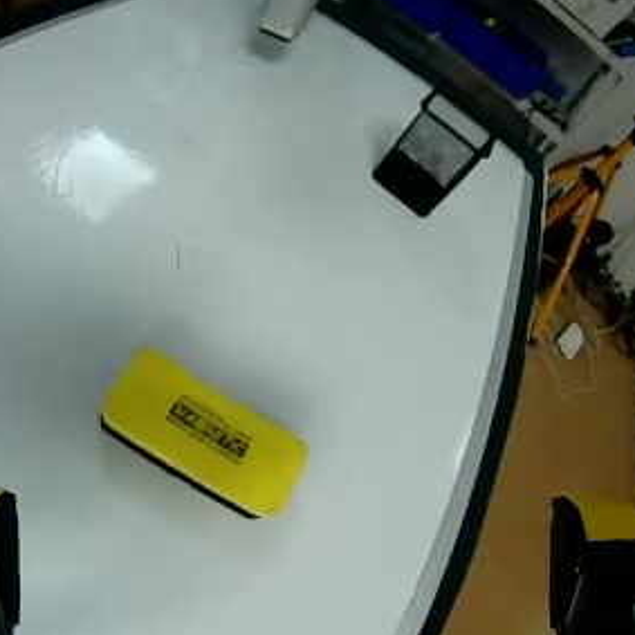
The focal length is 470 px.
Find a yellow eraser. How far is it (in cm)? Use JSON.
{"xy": [180, 422], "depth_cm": 23.6}
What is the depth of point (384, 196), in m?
0.452
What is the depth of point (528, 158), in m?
0.683
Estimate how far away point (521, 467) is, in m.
1.356
